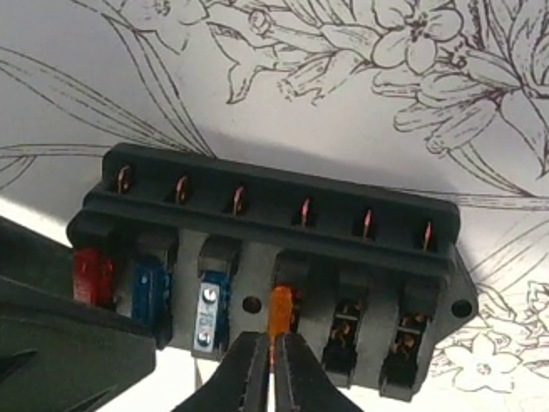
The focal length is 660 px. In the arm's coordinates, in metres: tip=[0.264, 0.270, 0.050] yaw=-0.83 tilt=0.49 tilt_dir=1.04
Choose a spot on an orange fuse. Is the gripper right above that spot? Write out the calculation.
Orange fuse: pixel (278, 307)
Going straight down, the gripper lands at: (266, 317)
Error right in the picture ≈ 0.005 m
Error up in the picture ≈ 0.007 m
Picture right, in the arm's axes = (cos(yaw), sin(yaw)) = (cos(-0.83), sin(-0.83)) = (0.675, -0.738)
Picture up, in the arm's axes = (-sin(yaw), cos(yaw)) = (0.738, 0.675)
Move = error right × picture right + error up × picture up = 0.005 × (0.675, -0.738) + 0.007 × (0.738, 0.675) = (0.009, 0.001) m
New position = tip + move = (0.264, 0.270) + (0.009, 0.001) = (0.273, 0.271) m
Distance to move = √(0.009² + 0.001²) = 0.009 m
Lined up (within 0.02 m)? 0.009 < 0.02, so yes
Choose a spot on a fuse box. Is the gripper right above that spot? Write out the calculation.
Fuse box: pixel (275, 240)
Going straight down, the gripper lands at: (266, 317)
Error right in the picture ≈ 0.003 m
Error up in the picture ≈ 0.019 m
Picture right, in the arm's axes = (cos(yaw), sin(yaw)) = (cos(-0.83), sin(-0.83)) = (0.675, -0.738)
Picture up, in the arm's axes = (-sin(yaw), cos(yaw)) = (0.738, 0.675)
Move = error right × picture right + error up × picture up = 0.003 × (0.675, -0.738) + 0.019 × (0.738, 0.675) = (0.016, 0.011) m
New position = tip + move = (0.264, 0.270) + (0.016, 0.011) = (0.280, 0.281) m
Distance to move = √(0.016² + 0.011²) = 0.019 m
Lined up (within 0.02 m)? 0.019 < 0.02, so yes
